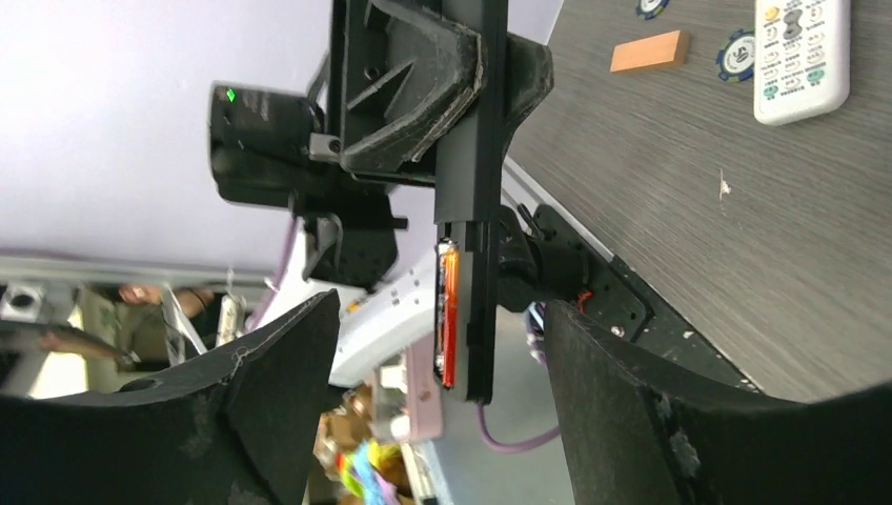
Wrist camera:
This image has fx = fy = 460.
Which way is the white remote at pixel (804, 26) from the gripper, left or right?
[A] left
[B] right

B

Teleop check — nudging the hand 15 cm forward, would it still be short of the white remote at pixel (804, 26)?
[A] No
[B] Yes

B

